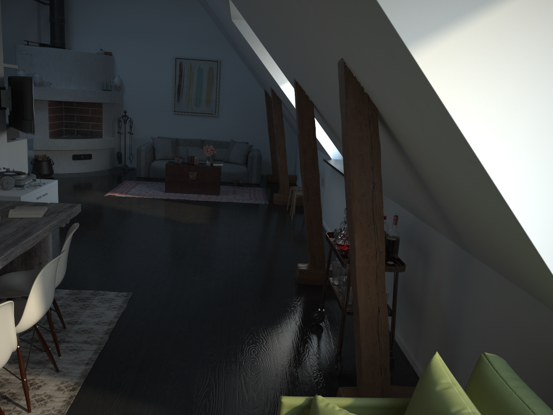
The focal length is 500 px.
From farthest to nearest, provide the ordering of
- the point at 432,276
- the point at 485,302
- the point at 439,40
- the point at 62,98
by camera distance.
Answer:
the point at 62,98
the point at 432,276
the point at 485,302
the point at 439,40

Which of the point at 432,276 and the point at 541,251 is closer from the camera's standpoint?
the point at 541,251

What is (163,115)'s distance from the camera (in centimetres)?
1078

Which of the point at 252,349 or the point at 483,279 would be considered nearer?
the point at 483,279

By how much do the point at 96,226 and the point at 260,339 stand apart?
340cm

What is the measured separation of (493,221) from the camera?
183 centimetres

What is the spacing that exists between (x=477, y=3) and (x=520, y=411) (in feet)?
4.01

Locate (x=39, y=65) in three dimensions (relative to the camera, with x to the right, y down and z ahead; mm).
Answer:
(-4337, -2591, 9160)

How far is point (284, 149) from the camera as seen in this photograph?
314 inches

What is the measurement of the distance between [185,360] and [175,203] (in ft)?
15.4

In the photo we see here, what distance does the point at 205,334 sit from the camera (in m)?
3.57

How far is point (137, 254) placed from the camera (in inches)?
205

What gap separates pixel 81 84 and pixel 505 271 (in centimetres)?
923

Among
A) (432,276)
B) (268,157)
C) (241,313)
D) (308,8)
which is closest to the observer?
(308,8)

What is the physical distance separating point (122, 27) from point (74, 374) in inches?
354

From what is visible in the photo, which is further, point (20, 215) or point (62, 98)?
point (62, 98)

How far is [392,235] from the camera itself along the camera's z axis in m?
3.10

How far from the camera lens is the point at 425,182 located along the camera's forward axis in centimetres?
243

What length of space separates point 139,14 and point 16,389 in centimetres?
915

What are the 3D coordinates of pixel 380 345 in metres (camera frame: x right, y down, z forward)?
(0.53, 0.70, 2.55)

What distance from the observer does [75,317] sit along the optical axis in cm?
367

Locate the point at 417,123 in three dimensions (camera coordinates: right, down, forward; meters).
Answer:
(0.53, -0.31, 1.87)

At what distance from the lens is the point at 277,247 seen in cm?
579
